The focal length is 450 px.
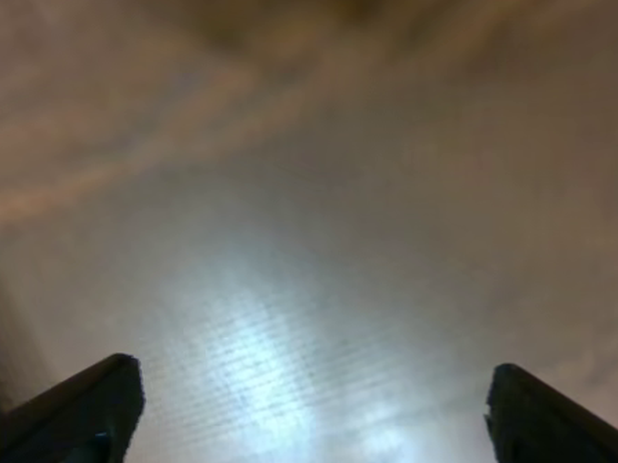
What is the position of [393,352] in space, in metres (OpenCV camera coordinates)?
(0.042, 0.060, 0.222)

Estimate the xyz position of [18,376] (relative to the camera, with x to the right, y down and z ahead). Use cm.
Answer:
(-14.9, 7.5, 22.8)

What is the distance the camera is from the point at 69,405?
0.069 meters

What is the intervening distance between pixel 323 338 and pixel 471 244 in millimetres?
83

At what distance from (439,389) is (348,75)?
6.29 inches

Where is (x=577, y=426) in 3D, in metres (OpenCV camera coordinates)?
(0.040, 0.029, 0.066)

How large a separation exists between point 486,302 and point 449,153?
0.075 m

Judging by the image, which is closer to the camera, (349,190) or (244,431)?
(349,190)

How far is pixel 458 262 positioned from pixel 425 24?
4.16 inches

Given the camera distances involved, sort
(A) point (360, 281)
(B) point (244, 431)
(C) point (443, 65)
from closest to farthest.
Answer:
(C) point (443, 65), (A) point (360, 281), (B) point (244, 431)

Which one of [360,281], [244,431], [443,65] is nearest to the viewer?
[443,65]

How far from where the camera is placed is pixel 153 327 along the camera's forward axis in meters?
0.220

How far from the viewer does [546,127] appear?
0.632 ft

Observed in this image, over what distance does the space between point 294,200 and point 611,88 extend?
0.473 ft

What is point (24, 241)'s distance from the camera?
0.687 feet

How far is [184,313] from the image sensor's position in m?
0.218

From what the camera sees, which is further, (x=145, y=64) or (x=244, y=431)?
(x=244, y=431)

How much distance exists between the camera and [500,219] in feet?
0.668

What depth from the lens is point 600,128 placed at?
193 millimetres

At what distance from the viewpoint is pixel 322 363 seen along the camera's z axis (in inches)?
8.82

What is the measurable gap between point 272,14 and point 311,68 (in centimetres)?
2.6

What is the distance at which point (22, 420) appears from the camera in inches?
2.49
